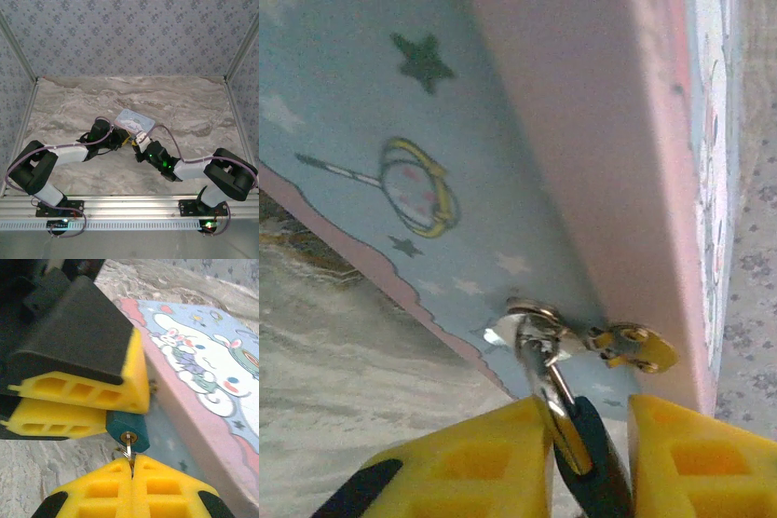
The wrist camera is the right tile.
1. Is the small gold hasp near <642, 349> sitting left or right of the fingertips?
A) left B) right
B) right
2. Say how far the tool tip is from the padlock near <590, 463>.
0.6 inches.
